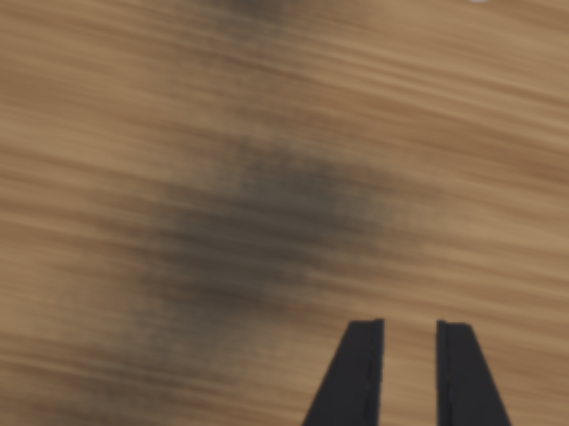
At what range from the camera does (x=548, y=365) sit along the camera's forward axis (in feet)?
1.29

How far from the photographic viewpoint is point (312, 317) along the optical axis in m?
0.40

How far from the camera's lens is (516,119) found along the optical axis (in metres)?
0.34

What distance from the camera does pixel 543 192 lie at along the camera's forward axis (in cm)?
35.1

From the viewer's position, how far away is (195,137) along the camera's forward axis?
0.36 m

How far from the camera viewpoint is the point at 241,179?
1.200 feet

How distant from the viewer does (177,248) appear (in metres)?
0.39

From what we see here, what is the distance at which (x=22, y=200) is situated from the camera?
383mm

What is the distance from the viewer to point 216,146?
1.180 feet
